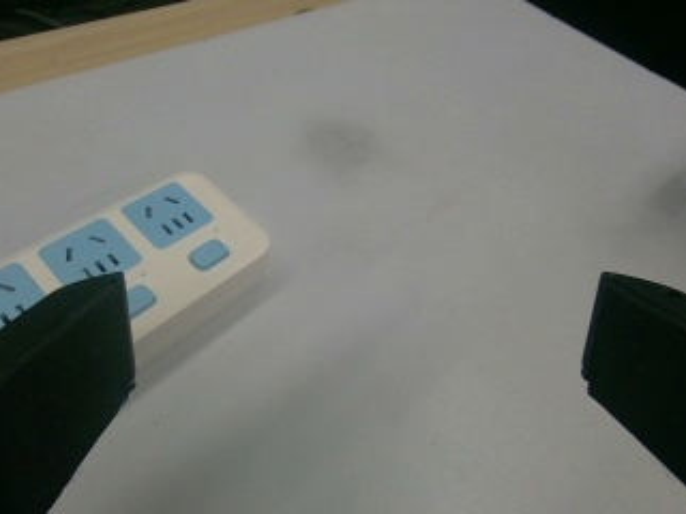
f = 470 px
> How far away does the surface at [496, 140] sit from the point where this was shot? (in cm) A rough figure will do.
~38 centimetres
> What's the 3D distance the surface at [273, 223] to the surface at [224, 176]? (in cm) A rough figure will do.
~5 centimetres
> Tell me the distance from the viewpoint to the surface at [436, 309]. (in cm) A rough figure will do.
~27 centimetres
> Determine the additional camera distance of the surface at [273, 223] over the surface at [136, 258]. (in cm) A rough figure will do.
~7 centimetres
